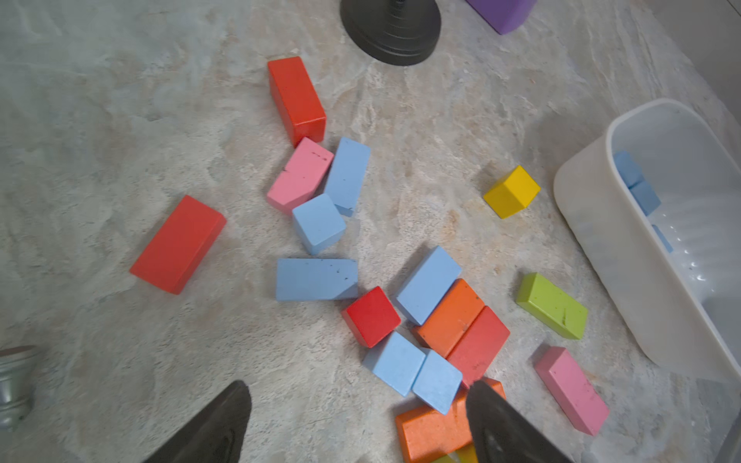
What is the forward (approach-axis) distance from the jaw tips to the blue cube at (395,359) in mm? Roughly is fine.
58
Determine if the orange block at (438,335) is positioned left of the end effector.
no
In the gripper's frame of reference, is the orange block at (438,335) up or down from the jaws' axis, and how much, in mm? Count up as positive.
-60
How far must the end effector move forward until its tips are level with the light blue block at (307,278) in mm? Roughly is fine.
93
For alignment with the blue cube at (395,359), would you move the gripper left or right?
right
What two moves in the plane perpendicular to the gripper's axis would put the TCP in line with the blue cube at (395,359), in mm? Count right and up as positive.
[23, -54]
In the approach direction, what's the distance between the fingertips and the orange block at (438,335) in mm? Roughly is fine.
84
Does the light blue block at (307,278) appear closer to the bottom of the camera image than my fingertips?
no
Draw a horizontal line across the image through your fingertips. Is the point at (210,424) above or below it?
below
